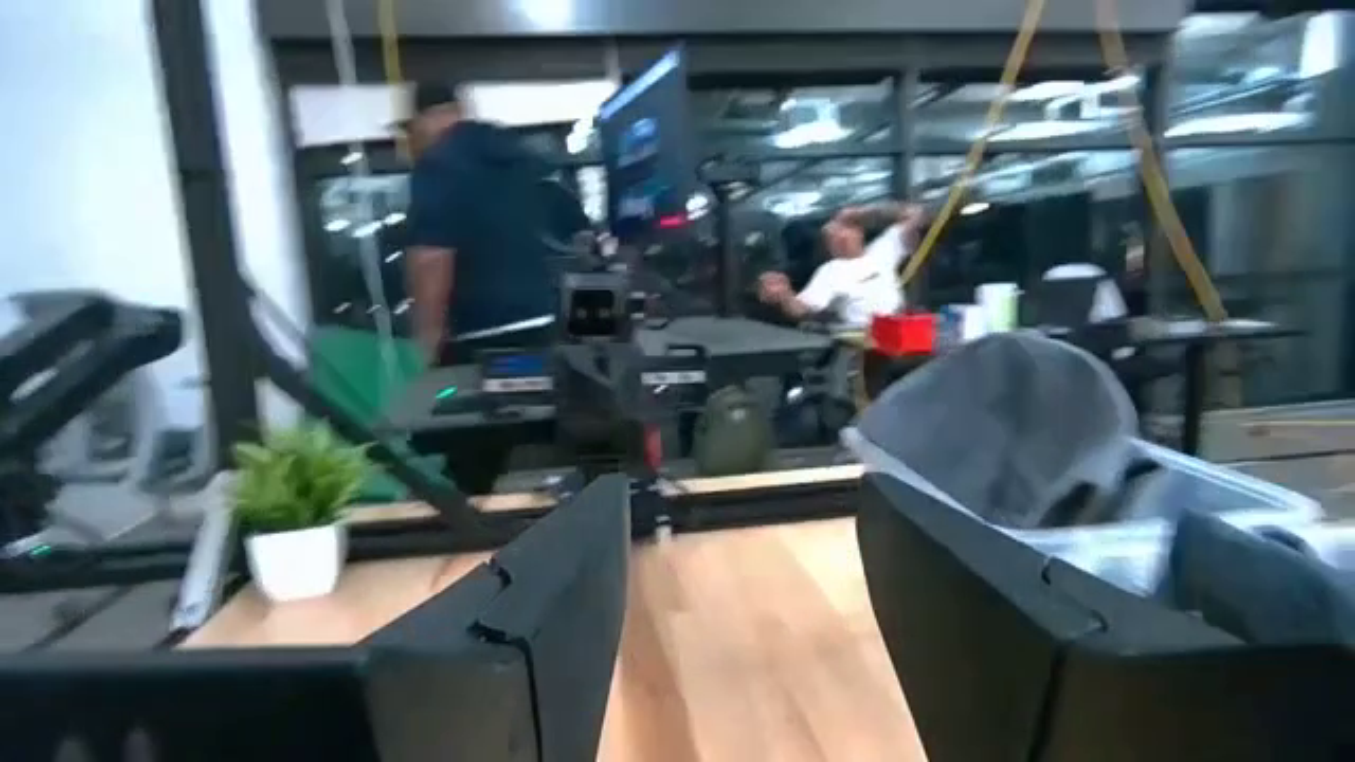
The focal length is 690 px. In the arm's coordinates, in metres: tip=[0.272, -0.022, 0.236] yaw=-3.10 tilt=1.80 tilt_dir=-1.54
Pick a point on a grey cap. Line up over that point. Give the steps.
Grey cap: at (1013, 424)
Where the gripper would land: below the image
Error right in the image ≈ 0.210 m
Error up in the image ≈ 0.365 m
Image right, in the arm's axes = (cos(yaw), sin(yaw)) = (cos(-3.10), sin(-3.10)) = (-0.999, -0.042)
Image up, in the arm's axes = (-sin(yaw), cos(yaw)) = (0.042, -0.999)
Move = error right × image right + error up × image up = 0.210 × (-0.999, -0.042) + 0.365 × (0.042, -0.999) = (-0.194, -0.373) m
Target = tip + move = (0.272, -0.022) + (-0.194, -0.373) = (0.078, -0.395) m
Distance to move = √((-0.194)² + (-0.373)²) = 0.420 m
Lined up to begin with (within 0.02 m)? 0.420 ≥ 0.02, so no
